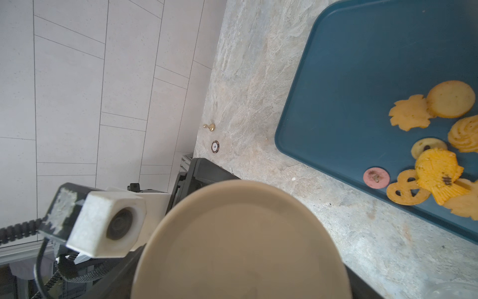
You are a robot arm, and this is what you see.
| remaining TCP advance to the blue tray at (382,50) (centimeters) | 24.1 |
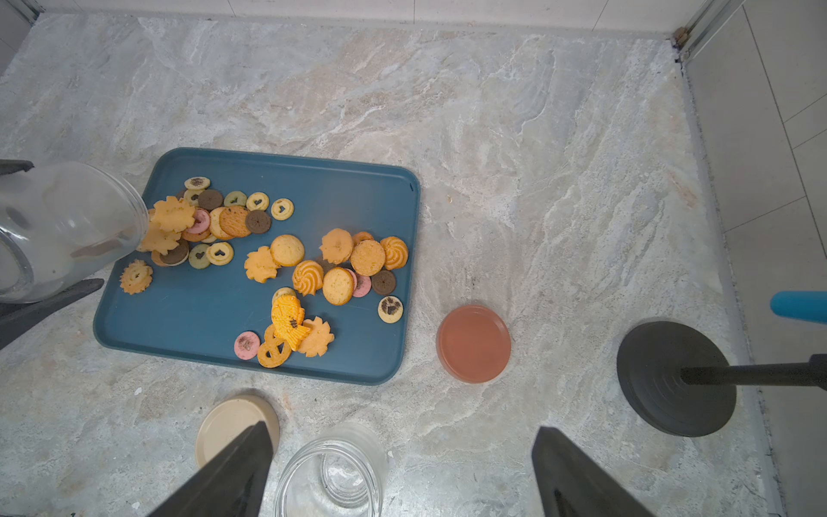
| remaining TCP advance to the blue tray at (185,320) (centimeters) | 23.5 |
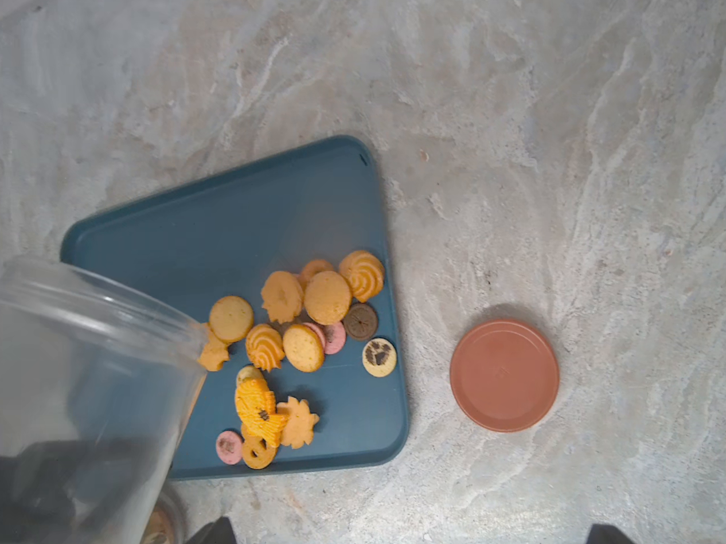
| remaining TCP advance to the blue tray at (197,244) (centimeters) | 31.9 |
